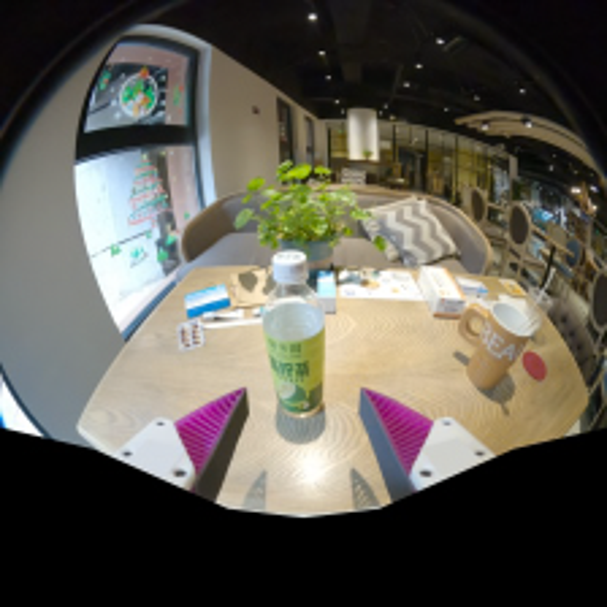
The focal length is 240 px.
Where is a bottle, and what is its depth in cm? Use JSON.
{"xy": [294, 318], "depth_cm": 21.1}
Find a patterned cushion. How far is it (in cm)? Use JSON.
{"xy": [413, 228], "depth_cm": 119.5}
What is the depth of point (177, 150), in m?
1.198
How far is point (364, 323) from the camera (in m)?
0.460
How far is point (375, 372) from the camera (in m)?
0.355
